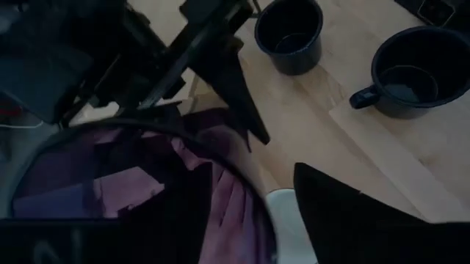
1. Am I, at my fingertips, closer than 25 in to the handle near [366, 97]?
yes
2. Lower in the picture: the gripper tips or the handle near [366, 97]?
the gripper tips
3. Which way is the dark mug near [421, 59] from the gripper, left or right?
right
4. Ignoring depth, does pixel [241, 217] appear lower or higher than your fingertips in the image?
lower
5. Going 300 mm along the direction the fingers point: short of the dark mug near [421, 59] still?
no
